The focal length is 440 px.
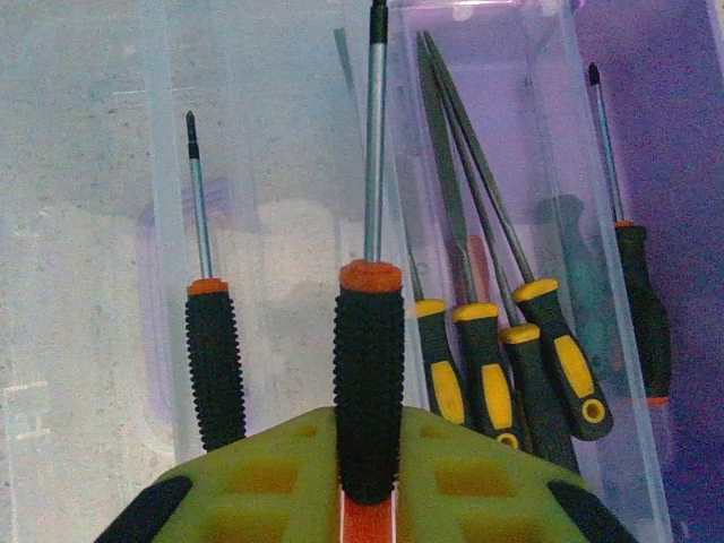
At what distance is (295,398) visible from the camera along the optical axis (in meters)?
0.233

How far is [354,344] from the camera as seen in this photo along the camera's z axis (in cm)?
8.0

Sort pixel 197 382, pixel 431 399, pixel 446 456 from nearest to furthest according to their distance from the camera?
pixel 446 456
pixel 197 382
pixel 431 399

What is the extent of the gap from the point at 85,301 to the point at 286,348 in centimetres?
10.7

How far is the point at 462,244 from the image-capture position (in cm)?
17.0

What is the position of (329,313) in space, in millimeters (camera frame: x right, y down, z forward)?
(-17, 23, 240)

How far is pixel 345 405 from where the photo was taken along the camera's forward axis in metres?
0.082

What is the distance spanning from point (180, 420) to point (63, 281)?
0.525 feet

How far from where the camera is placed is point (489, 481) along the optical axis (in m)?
0.069

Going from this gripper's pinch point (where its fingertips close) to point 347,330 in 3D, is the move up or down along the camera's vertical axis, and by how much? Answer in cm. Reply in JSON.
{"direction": "up", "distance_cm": 2.3}

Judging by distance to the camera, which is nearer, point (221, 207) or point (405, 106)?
point (405, 106)

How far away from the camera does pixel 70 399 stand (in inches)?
8.72

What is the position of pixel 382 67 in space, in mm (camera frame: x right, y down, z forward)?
(4, -35, 76)

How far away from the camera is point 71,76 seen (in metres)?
0.240

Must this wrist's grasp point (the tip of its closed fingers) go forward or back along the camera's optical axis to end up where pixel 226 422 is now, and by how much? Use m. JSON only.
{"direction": "forward", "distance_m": 0.019}

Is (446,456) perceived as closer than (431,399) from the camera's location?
Yes

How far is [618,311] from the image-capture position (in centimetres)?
15.4

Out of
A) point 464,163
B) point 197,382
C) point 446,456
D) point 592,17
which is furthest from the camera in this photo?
point 592,17

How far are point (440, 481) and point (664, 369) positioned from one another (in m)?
0.215

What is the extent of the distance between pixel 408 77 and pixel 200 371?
139mm

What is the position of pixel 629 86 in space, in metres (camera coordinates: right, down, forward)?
(0.155, -0.107, 0.253)

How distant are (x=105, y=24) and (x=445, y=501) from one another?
0.972 feet

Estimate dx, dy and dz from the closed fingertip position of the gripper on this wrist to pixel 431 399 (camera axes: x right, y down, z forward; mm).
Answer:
(23, 11, 62)

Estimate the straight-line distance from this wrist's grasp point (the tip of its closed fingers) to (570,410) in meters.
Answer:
0.099

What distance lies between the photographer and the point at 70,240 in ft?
0.755

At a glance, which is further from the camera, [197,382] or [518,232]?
[518,232]

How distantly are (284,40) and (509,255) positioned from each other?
184mm
